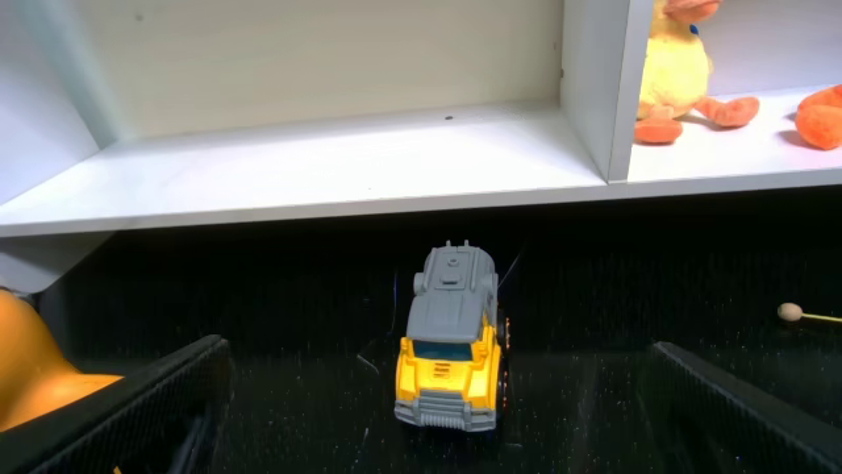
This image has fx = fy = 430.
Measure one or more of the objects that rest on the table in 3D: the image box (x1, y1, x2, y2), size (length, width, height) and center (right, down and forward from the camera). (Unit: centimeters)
- yellow and gray toy truck: [395, 241, 508, 432]; [9.1, 5.6, 7.7]; [2.4, 6.7, 25.7] cm

